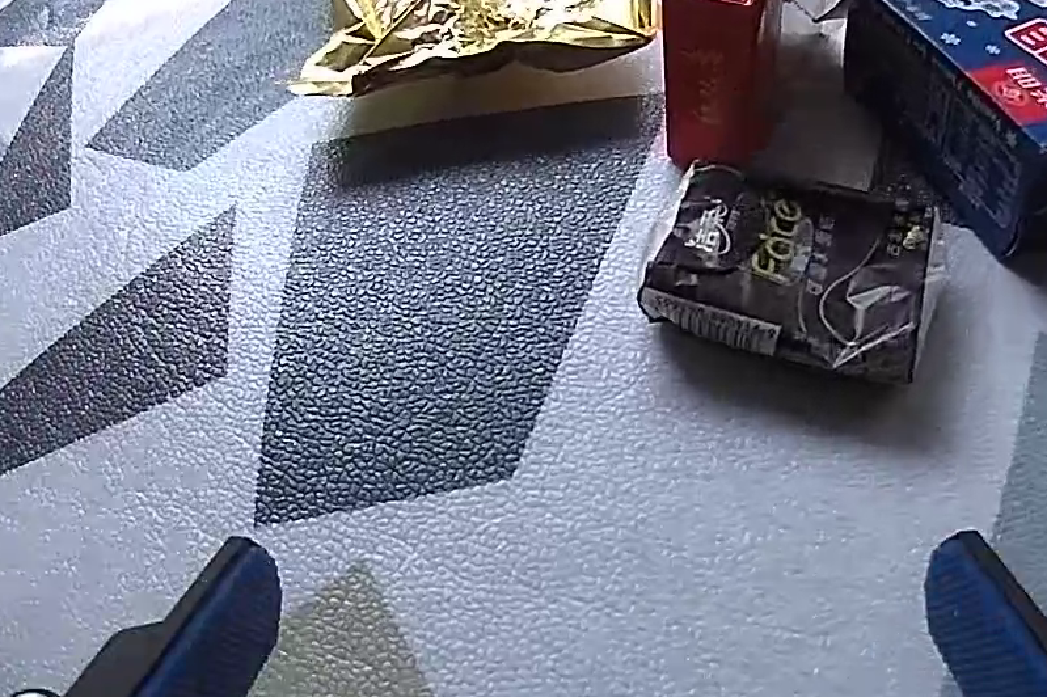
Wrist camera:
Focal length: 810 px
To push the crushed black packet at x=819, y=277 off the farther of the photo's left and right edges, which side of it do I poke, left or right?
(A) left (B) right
B
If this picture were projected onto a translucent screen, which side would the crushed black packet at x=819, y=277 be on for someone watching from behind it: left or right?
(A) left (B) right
A
